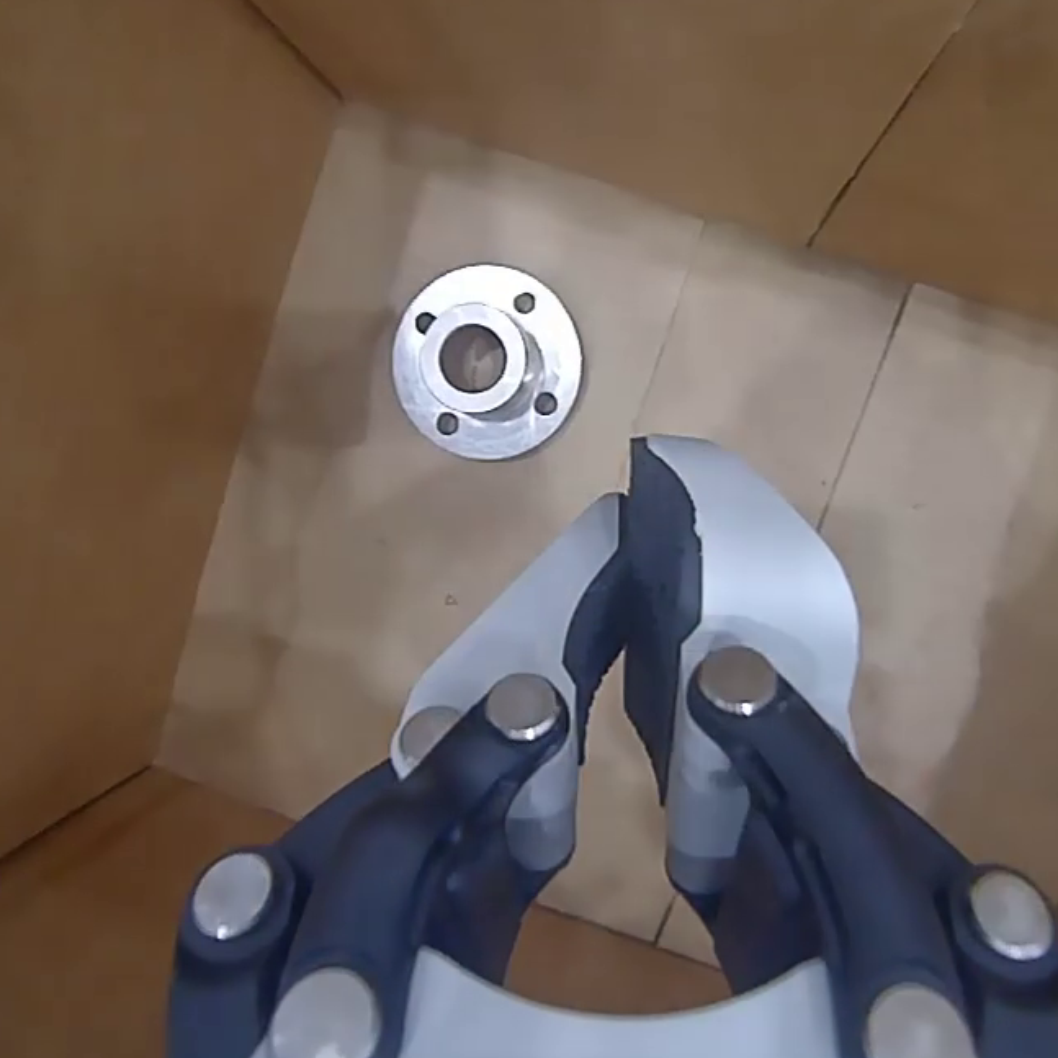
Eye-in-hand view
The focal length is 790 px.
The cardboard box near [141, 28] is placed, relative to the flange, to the left in this shot.
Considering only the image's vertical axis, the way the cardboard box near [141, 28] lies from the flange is up.
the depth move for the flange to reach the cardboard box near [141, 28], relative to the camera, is closer
